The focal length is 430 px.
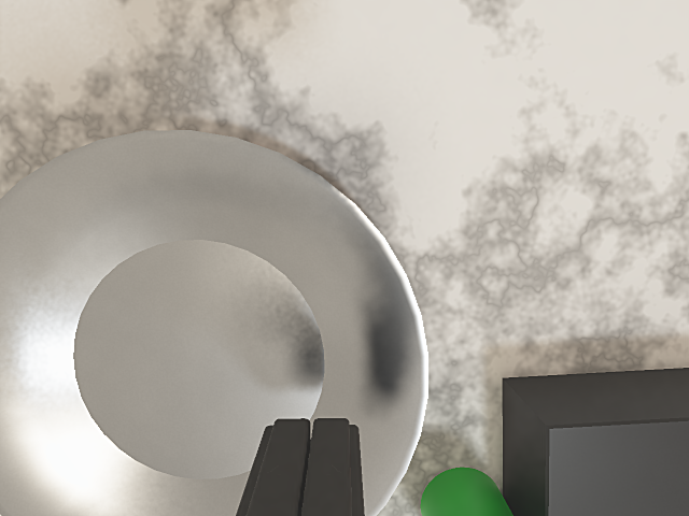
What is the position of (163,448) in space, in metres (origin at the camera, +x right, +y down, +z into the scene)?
(-0.073, 0.077, 0.173)

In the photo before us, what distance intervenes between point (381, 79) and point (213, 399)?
0.458 feet

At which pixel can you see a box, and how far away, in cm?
(596, 444), 13.7 cm

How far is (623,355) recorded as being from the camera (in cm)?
17.4

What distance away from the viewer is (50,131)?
0.160 m

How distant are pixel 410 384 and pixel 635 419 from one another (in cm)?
7.2

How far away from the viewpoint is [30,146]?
16.1cm

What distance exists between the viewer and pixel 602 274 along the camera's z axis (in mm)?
169

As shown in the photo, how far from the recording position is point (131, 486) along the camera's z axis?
171mm

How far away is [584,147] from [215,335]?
15.9cm

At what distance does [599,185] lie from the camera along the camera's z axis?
165 mm

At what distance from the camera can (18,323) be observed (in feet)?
0.516

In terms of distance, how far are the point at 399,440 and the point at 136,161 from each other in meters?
0.135

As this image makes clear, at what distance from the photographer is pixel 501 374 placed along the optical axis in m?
0.174

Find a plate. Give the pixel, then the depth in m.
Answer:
(192,327), 0.166 m

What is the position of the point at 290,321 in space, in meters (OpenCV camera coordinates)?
(-0.021, 0.025, 0.166)
